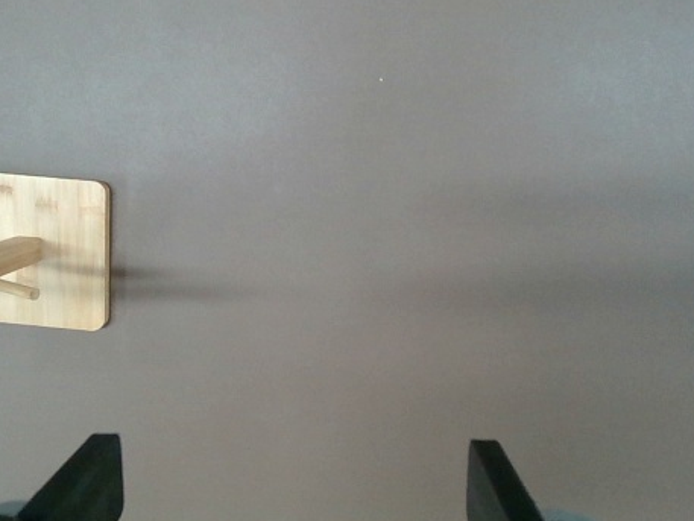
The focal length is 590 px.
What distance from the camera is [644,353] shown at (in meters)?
0.639

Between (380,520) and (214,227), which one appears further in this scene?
(380,520)

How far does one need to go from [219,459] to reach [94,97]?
0.415 m

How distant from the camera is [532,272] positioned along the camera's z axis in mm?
622

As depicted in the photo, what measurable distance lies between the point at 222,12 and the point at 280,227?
0.220 meters

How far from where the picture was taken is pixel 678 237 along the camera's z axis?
2.013ft

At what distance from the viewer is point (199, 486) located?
2.215 feet

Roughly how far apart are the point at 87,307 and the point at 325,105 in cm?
33.2

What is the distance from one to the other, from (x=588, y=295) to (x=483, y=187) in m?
0.162

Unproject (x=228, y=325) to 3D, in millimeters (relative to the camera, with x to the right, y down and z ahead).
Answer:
(-128, 71, 636)

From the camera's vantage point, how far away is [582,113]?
1.932 feet

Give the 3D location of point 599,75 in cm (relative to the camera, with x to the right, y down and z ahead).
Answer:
(24.9, -18.3, 58.1)

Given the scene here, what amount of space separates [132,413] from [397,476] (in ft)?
1.004

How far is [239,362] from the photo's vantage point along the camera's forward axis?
0.644m

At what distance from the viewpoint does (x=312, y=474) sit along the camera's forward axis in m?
0.671

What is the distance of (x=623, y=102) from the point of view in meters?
0.587

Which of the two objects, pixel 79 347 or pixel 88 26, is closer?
pixel 88 26

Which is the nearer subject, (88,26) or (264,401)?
(88,26)

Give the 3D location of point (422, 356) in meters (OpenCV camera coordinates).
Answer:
(0.082, 0.103, 0.641)

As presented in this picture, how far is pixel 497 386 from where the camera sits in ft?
2.123

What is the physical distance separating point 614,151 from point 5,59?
24.55 inches
